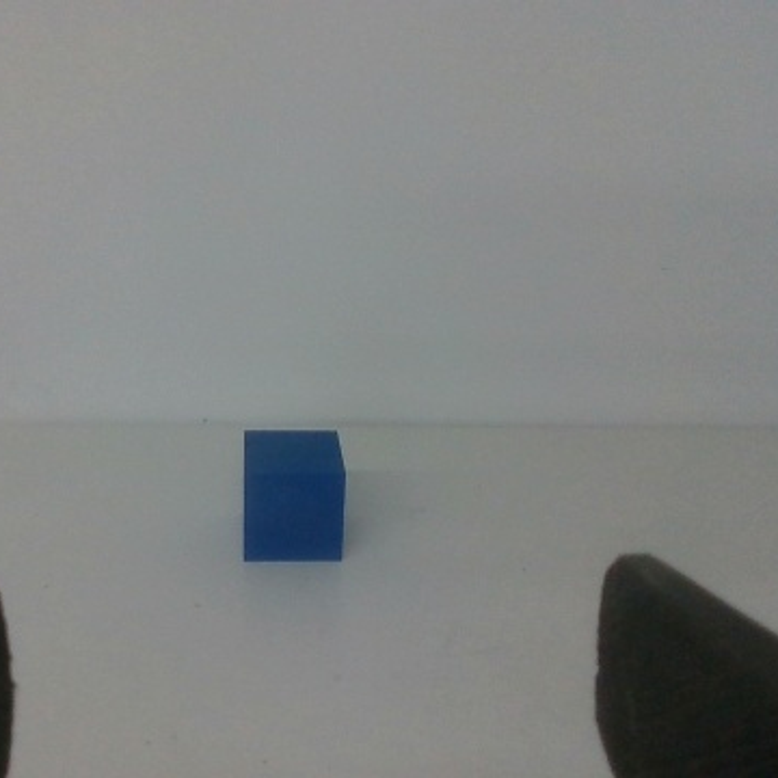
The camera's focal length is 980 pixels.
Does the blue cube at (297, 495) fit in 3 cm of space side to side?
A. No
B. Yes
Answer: A
